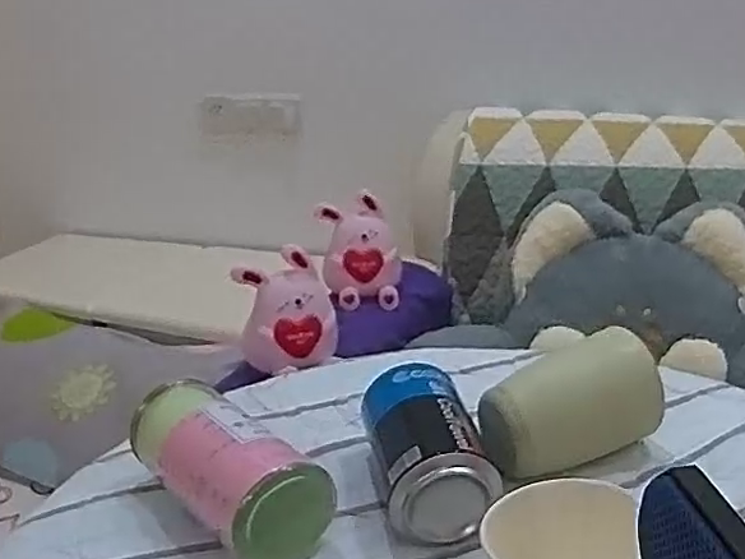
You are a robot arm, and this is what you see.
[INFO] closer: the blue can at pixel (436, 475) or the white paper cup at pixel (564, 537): white paper cup
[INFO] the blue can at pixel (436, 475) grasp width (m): 0.06
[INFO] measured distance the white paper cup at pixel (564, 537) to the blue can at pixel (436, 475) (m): 0.09
